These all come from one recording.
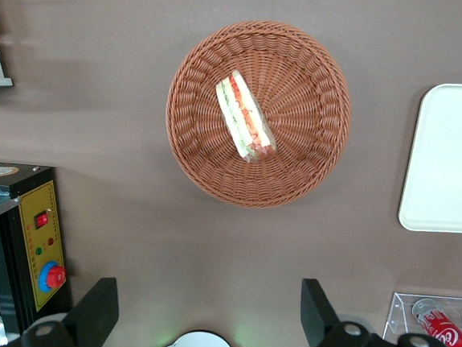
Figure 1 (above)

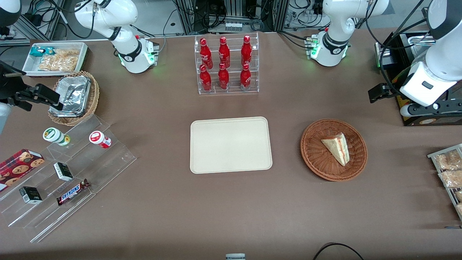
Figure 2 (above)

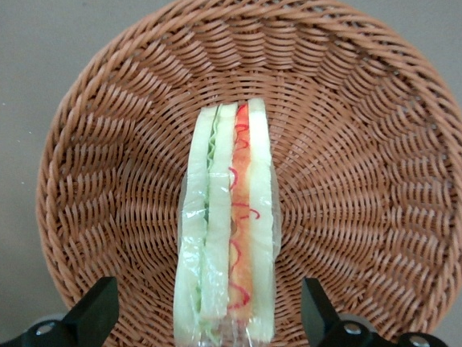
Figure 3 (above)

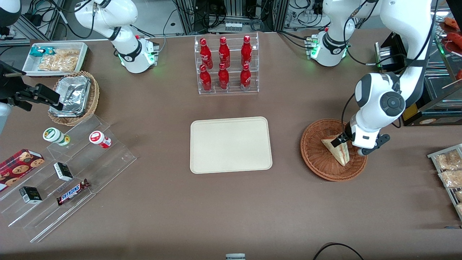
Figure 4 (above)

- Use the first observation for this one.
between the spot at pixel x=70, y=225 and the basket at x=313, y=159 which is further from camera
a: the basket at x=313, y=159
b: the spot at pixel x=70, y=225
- b: the spot at pixel x=70, y=225
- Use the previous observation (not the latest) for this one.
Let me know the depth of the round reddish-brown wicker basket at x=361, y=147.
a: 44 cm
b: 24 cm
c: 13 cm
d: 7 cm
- b: 24 cm
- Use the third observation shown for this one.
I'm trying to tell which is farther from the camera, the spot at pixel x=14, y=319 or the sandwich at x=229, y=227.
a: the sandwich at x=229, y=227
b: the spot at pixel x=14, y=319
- b: the spot at pixel x=14, y=319
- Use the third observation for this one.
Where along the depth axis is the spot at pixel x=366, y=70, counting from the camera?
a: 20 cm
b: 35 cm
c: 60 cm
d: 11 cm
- a: 20 cm
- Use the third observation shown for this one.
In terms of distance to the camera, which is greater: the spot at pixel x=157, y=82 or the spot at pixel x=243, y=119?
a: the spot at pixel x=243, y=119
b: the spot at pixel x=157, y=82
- b: the spot at pixel x=157, y=82
